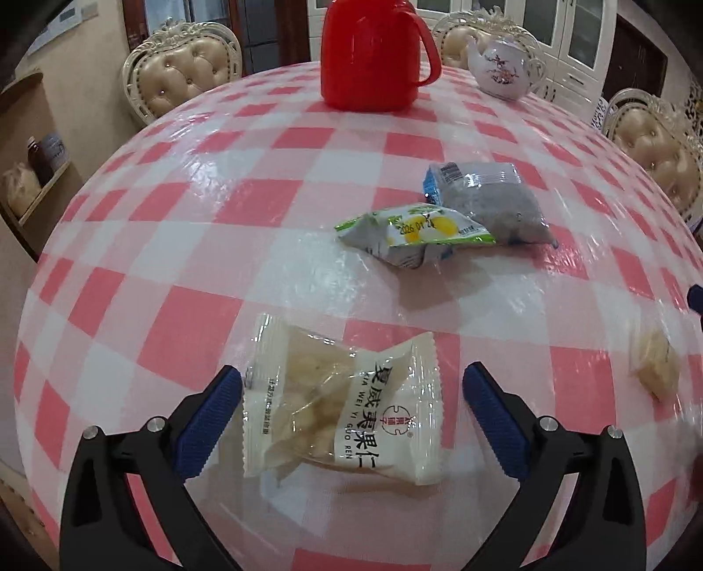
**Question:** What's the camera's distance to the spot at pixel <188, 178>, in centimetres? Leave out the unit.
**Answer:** 21.3

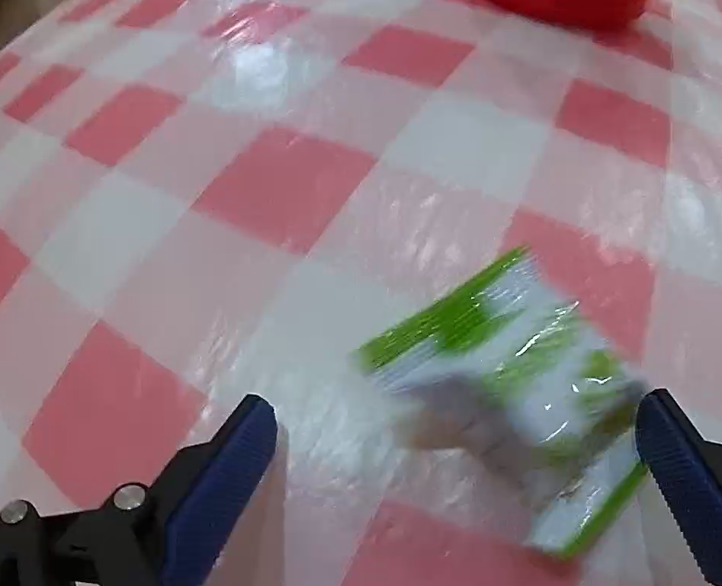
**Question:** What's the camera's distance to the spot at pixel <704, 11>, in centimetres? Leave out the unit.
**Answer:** 29.1

